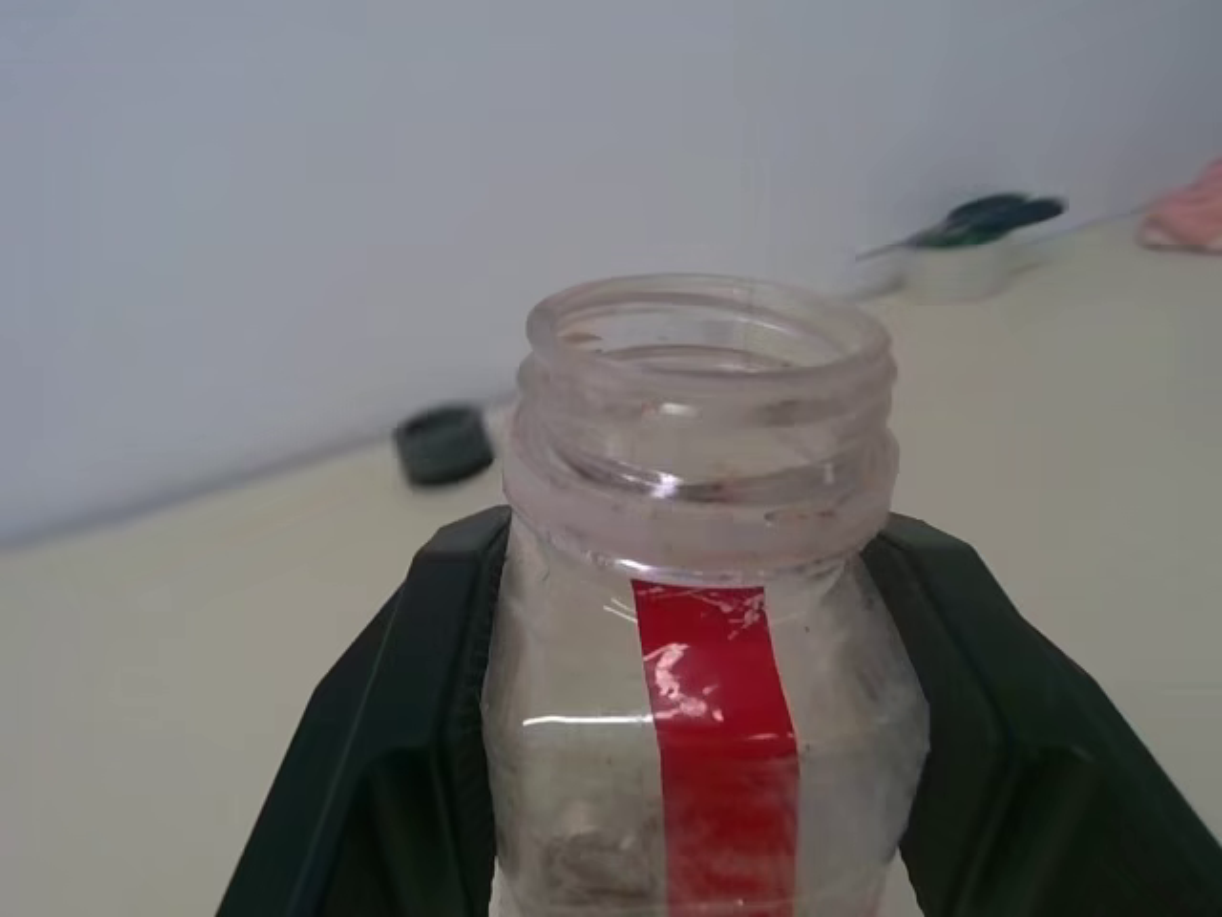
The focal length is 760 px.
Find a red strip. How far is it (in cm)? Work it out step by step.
Pixel: (722, 725)
Edges: (661, 754), (794, 739)
Span in pixels = √((794 - 661)² + (754 - 739)²) = 134 px
Actual span ≈ 1.1 cm
Depth = focal length × actual span / span in pixels = 760 × 1.1 / 134 = 6.2 cm
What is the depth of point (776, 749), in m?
0.061
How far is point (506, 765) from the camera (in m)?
0.065
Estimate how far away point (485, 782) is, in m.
0.067
